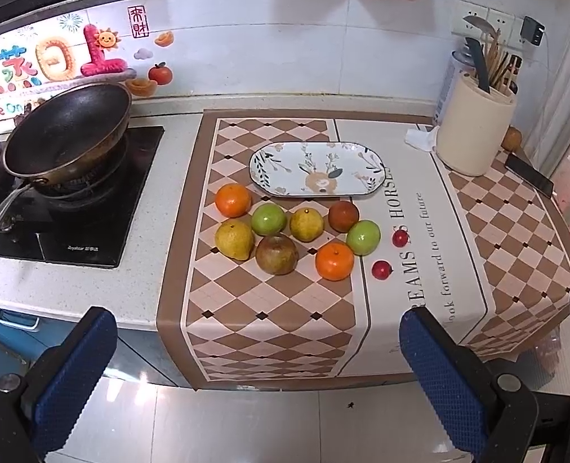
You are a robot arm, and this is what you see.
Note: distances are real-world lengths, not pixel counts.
dist pixel column 292, row 85 to pixel column 283, row 341: 0.58 m
pixel column 187, row 97 distance from lens: 0.79 m
measured depth of pixel column 435, row 203: 0.66 m
closest between pixel column 351, row 418 and pixel column 292, row 85: pixel column 292, row 85
camera-to-pixel column 283, row 341 distance: 0.53 m
estimated 3D distance, pixel column 351, row 418 to pixel column 187, row 97: 1.14 m
far object pixel column 157, row 7 vs pixel column 446, row 445: pixel column 446, row 445
